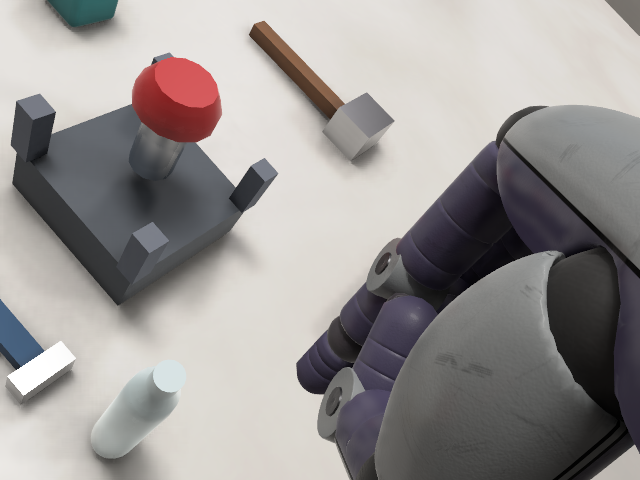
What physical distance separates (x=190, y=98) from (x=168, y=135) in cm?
2.6

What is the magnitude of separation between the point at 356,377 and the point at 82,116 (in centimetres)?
41.9

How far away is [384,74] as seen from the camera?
73.4 centimetres

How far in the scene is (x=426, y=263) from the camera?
0.480 feet

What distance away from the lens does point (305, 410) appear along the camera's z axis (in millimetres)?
442

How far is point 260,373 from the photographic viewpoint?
43.9 cm

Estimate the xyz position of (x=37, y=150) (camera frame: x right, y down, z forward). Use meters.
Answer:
(-0.189, -0.060, 0.379)

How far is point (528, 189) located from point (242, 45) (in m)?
0.572

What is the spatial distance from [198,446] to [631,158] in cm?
36.5

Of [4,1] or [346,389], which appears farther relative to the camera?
[4,1]

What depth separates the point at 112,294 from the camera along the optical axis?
406mm

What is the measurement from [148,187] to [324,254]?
0.181 meters

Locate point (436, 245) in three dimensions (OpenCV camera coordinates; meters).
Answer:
(0.030, 0.001, 0.144)

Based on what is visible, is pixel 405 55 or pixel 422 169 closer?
pixel 422 169

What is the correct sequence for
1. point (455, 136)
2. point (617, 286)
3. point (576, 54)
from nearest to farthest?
point (617, 286) → point (455, 136) → point (576, 54)

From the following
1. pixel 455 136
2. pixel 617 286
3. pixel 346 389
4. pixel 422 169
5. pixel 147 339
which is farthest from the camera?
pixel 455 136

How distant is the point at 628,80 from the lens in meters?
1.179

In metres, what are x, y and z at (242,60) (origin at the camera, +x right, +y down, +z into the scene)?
(-0.084, -0.194, 0.610)

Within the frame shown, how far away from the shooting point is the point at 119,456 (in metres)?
0.354

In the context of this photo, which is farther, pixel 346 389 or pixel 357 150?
pixel 357 150

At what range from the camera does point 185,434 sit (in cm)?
38.9

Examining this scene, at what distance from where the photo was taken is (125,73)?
52.1 cm

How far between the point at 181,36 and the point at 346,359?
1.650 feet
